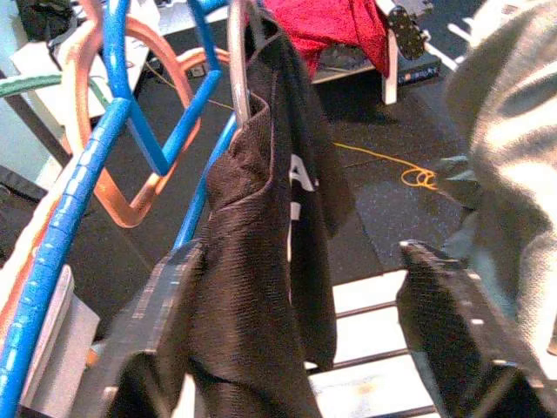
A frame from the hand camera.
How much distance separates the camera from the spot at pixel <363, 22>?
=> 107.5 centimetres
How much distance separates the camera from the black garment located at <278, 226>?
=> 11.5 centimetres
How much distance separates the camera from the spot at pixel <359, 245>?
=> 100.7 centimetres
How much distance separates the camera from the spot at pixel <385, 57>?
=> 112.2 centimetres
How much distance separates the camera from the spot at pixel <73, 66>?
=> 13.6 centimetres
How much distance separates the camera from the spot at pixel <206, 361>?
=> 9.7 centimetres
